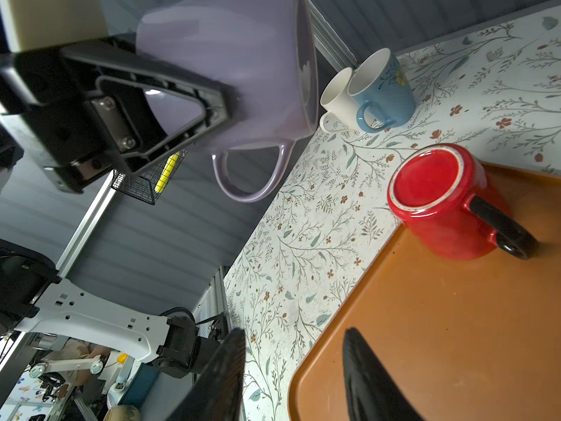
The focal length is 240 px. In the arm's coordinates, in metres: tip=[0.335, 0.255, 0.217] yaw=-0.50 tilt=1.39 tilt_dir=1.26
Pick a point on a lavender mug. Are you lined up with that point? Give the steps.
Lavender mug: at (255, 72)
Spot straight below the gripper: (476, 411)
Error right in the image ≈ 0.037 m, after correcting for the viewing angle (in raw pixels, the point is left of the landing spot)
Error up in the image ≈ 0.091 m
Image right, in the arm's axes = (cos(yaw), sin(yaw)) = (cos(-0.50), sin(-0.50)) = (0.878, -0.479)
Image up, in the arm's axes = (-sin(yaw), cos(yaw)) = (0.479, 0.878)
Move = error right × image right + error up × image up = 0.037 × (0.878, -0.479) + 0.091 × (0.479, 0.878) = (0.076, 0.062) m
New position = tip + move = (0.335, 0.255) + (0.076, 0.062) = (0.411, 0.317) m
Length of the move = √(0.076² + 0.062²) = 0.098 m
Lined up (within 0.02 m)? 0.098 ≥ 0.02, so no
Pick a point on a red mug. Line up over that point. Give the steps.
Red mug: at (440, 204)
Spot straight below the gripper: (476, 411)
Error right in the image ≈ 0.063 m, after correcting for the viewing angle (in raw pixels, the point is left of the landing spot)
Error up in the image ≈ 0.113 m
Image right, in the arm's axes = (cos(yaw), sin(yaw)) = (cos(-0.50), sin(-0.50)) = (0.878, -0.479)
Image up, in the arm's axes = (-sin(yaw), cos(yaw)) = (0.479, 0.878)
Move = error right × image right + error up × image up = 0.063 × (0.878, -0.479) + 0.113 × (0.479, 0.878) = (0.109, 0.069) m
New position = tip + move = (0.335, 0.255) + (0.109, 0.069) = (0.444, 0.324) m
Length of the move = √(0.109² + 0.069²) = 0.129 m
Lined up before the move (within 0.02 m)? 0.129 ≥ 0.02, so no
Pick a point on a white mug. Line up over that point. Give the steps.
White mug: at (338, 98)
Spot straight below the gripper: (476, 411)
Error right in the image ≈ 0.021 m, after correcting for the viewing angle (in raw pixels, the point is left of the landing spot)
Error up in the image ≈ 0.414 m
Image right, in the arm's axes = (cos(yaw), sin(yaw)) = (cos(-0.50), sin(-0.50)) = (0.878, -0.479)
Image up, in the arm's axes = (-sin(yaw), cos(yaw)) = (0.479, 0.878)
Move = error right × image right + error up × image up = 0.021 × (0.878, -0.479) + 0.414 × (0.479, 0.878) = (0.217, 0.353) m
New position = tip + move = (0.335, 0.255) + (0.217, 0.353) = (0.552, 0.608) m
Length of the move = √(0.217² + 0.353²) = 0.414 m
Lined up before the move (within 0.02 m)? 0.414 ≥ 0.02, so no
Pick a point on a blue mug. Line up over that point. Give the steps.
Blue mug: at (385, 91)
Spot straight below the gripper: (476, 411)
Error right in the image ≈ 0.086 m, after correcting for the viewing angle (in raw pixels, the point is left of the landing spot)
Error up in the image ≈ 0.343 m
Image right, in the arm's axes = (cos(yaw), sin(yaw)) = (cos(-0.50), sin(-0.50)) = (0.878, -0.479)
Image up, in the arm's axes = (-sin(yaw), cos(yaw)) = (0.479, 0.878)
Move = error right × image right + error up × image up = 0.086 × (0.878, -0.479) + 0.343 × (0.479, 0.878) = (0.240, 0.260) m
New position = tip + move = (0.335, 0.255) + (0.240, 0.260) = (0.575, 0.515) m
Length of the move = √(0.240² + 0.260²) = 0.354 m
Lined up before the move (within 0.02 m)? 0.354 ≥ 0.02, so no
